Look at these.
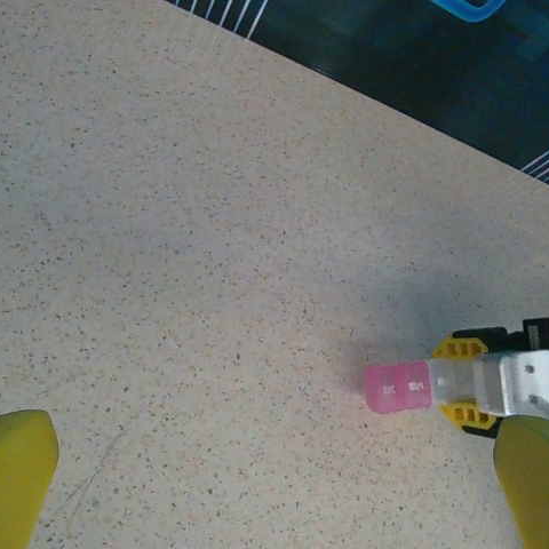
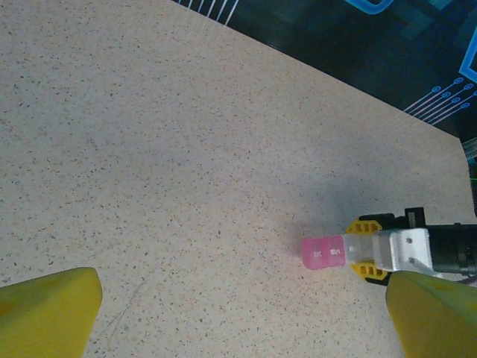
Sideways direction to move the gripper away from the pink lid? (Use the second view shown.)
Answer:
left
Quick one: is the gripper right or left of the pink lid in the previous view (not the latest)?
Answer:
left
